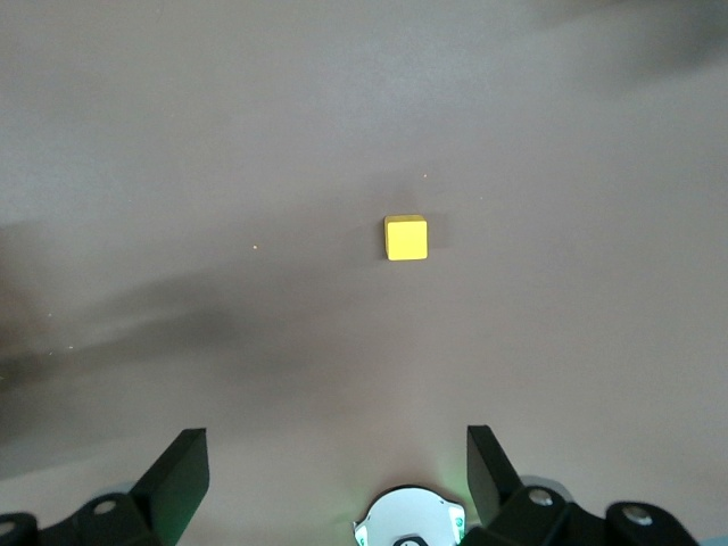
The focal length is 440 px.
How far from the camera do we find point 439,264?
617 mm

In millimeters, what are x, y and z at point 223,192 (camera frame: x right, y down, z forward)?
(-189, -108, 579)

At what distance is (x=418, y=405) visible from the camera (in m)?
0.685

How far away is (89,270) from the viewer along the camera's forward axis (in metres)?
0.604

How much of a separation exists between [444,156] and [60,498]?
2.675 feet

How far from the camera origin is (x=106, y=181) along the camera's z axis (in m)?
0.569

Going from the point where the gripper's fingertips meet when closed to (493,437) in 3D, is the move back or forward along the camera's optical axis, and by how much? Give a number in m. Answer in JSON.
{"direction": "back", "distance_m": 0.022}

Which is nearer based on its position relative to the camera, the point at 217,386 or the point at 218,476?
the point at 217,386

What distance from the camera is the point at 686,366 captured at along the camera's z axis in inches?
26.64

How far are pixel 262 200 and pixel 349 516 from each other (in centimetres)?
54.9

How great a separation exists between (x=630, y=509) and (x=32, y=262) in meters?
0.724

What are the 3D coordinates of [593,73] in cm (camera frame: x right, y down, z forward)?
(28.4, -25.3, 54.7)

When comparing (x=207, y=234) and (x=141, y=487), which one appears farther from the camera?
(x=207, y=234)

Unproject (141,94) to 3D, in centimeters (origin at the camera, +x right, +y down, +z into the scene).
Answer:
(-27.9, -22.3, 54.0)

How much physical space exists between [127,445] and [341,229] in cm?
48.9

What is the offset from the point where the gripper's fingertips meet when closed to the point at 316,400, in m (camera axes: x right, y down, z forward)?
(-0.066, 0.134, 0.513)

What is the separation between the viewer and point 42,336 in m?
0.632

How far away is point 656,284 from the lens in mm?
634

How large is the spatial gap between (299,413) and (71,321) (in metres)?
0.358

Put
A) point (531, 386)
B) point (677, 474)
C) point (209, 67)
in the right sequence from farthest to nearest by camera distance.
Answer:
point (677, 474), point (531, 386), point (209, 67)

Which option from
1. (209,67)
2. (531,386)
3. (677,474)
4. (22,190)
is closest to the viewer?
(209,67)

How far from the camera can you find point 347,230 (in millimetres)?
599

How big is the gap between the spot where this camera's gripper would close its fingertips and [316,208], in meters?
0.454

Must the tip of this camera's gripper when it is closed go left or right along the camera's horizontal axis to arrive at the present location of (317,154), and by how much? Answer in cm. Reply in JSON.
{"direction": "left", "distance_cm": 5.2}

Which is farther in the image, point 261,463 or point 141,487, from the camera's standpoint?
point 261,463

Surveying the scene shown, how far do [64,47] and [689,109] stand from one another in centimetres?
78.2

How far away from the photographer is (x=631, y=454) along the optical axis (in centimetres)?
72.4
